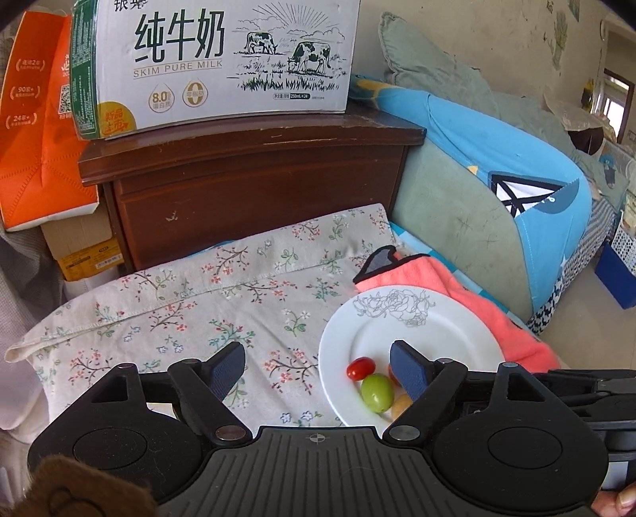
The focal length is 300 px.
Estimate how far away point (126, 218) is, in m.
0.282
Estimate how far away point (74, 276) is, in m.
0.387
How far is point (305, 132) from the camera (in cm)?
32.3
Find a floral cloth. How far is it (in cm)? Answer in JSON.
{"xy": [268, 291], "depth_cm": 34.8}
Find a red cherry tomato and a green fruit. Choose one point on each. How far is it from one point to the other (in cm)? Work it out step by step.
Red cherry tomato: at (363, 367), depth ≈ 25.3 cm
Green fruit: at (376, 388), depth ≈ 23.3 cm
Offset across the image ≈ 1.6 cm
Depth offset = 25.3 - 23.3 = 2.0 cm
Distance = sqrt(offset across the image^2 + depth offset^2) = sqrt(1.6^2 + 2.0^2) = 2.6 cm
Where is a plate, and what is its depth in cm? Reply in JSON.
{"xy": [429, 320], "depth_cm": 32.2}
